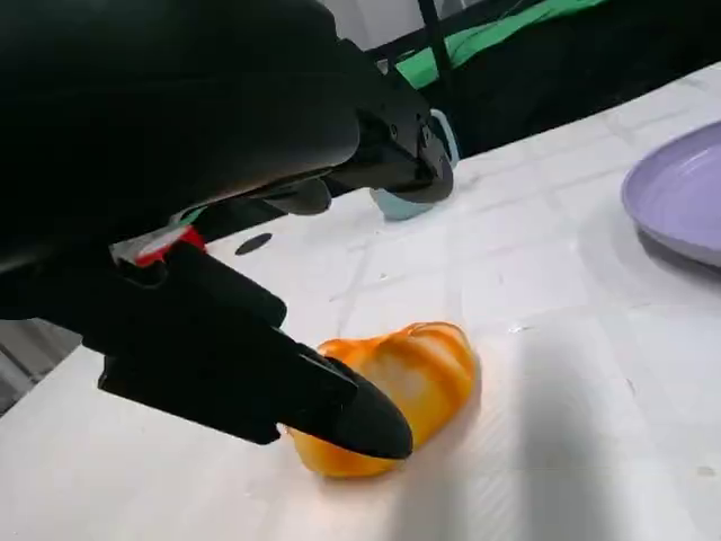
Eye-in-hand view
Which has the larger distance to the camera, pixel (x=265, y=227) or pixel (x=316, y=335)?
pixel (x=265, y=227)
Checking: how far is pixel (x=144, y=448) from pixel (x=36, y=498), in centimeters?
8.6 centimeters
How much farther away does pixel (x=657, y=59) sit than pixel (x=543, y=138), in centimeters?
16.2 centimeters
